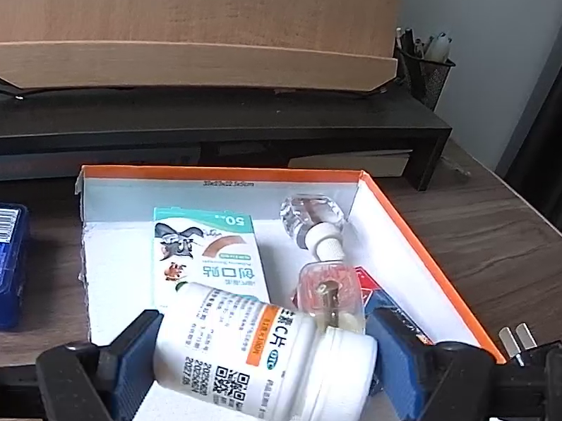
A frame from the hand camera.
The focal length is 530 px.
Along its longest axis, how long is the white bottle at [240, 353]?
5.5 cm.
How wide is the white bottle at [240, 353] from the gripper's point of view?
2.9 cm.
